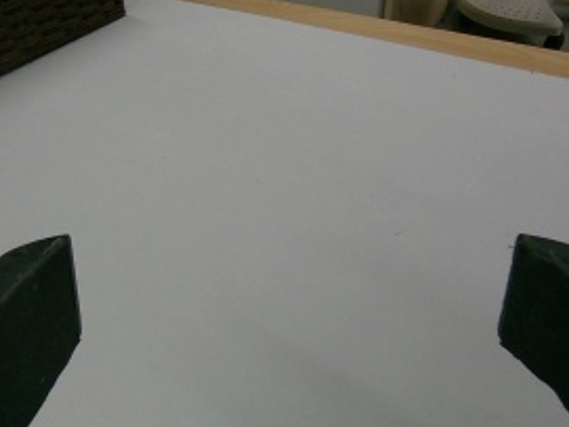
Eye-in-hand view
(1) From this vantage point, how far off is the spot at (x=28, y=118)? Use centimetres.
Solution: 36.6
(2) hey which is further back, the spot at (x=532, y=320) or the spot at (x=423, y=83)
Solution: spot at (x=423, y=83)
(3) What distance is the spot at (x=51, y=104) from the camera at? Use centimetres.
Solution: 38.1
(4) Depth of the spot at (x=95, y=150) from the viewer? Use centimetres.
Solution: 32.9
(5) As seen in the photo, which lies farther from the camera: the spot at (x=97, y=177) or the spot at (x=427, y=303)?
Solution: spot at (x=97, y=177)
